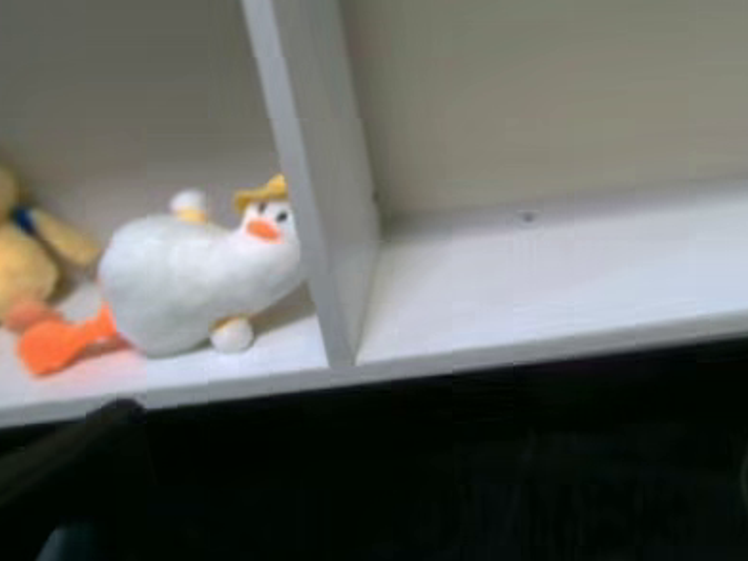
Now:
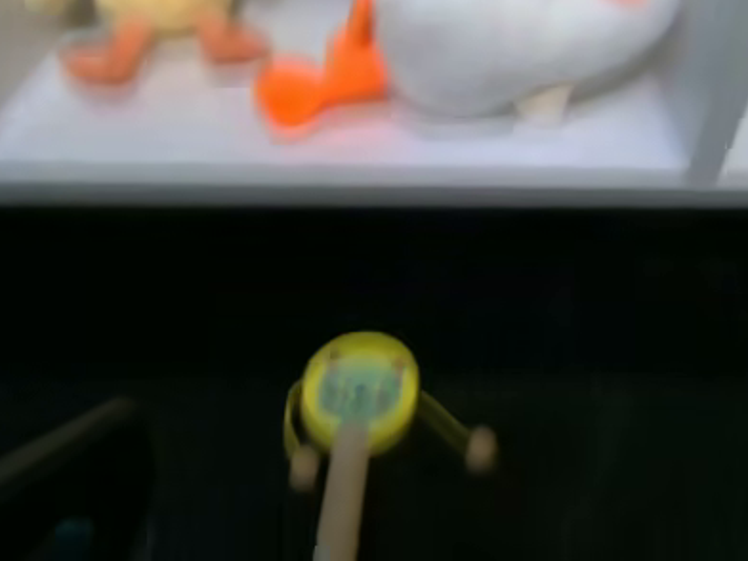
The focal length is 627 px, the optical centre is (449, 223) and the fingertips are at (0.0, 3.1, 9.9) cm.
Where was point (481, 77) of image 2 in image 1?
[166, 317]
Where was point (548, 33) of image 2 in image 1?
[206, 280]
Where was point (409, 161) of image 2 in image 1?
[121, 385]
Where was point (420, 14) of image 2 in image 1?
[112, 277]
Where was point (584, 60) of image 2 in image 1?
[239, 296]
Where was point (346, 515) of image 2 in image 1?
out of view
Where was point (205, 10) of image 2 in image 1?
[20, 301]
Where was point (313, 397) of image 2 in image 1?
out of view
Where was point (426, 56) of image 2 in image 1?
[121, 307]
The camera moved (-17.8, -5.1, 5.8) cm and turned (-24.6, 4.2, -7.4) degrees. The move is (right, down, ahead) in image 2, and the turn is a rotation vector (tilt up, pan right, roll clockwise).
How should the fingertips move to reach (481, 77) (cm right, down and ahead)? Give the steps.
Same point in image 1: (166, 317)
Lens distortion: small
Corrected for the turn = (166, 317) rotated by (24.6, -4.2, 7.4) degrees = (102, -3)
Parallax in x = 102 - 481 = -379 px
Pixels from centre = 102 - 449 = -347 px
Depth = (focal length * move right - pixels from centre * move ahead) / parallax = (627 * (-17.8) - (-347) * 5.8) / (-379) = (-11160.6 - (-2012.6)) / (-379) = -9148 / (-379) = 24.1 cm
Right of the camera = (x - centre x) * depth / focal length = (481 - 449) * 24.1 / 627 = 1.2 cm
Down from the camera = (y - centre y) * depth / focal length = (77 - 223) * 24.1 / 627 = -5.6 cm
Offset = (right, down, depth) - fingertips = (1.2, -5.6, 24.1) - (0.0, 3.1, 9.9) = (1.2, -8.7, 14.2) cm
Between the fingers? no
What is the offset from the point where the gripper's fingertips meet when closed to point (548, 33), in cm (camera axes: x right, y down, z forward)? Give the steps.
Same point in image 1: (206, 280)
Lens distortion: small
Corrected for the turn = (206, 280) rotated by (24.6, -4.2, 7.4) degrees = (145, -40)
Parallax in x = 145 - 548 = -403 px
Pixels from centre = 145 - 449 = -304 px
Depth = (focal length * move right - pixels from centre * move ahead) / parallax = (627 * (-17.8) - (-304) * 5.8) / (-403) = (-11160.6 - (-1763.2)) / (-403) = -9397.4 / (-403) = 23.3 cm
Right of the camera = (x - centre x) * depth / focal length = (548 - 449) * 23.3 / 627 = 3.7 cm
Down from the camera = (y - centre y) * depth / focal length = (33 - 223) * 23.3 / 627 = -7.1 cm
Offset = (right, down, depth) - fingertips = (3.7, -7.1, 23.3) - (0.0, 3.1, 9.9) = (3.7, -10.2, 13.4) cm
Between the fingers? no
